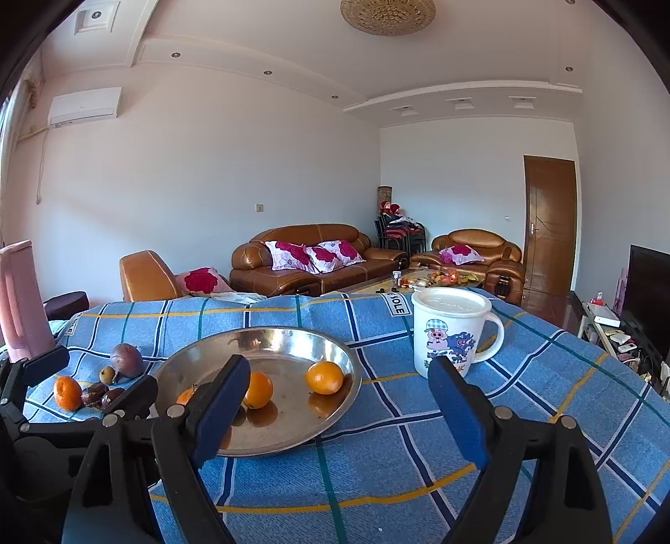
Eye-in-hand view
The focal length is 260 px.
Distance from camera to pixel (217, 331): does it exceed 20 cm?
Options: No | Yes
Yes
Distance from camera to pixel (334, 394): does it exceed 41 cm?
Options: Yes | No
No
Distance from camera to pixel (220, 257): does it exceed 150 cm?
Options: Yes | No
Yes
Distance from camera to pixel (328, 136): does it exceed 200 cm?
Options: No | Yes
Yes
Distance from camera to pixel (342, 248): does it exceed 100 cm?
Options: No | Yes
Yes
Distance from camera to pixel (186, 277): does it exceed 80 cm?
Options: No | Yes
Yes
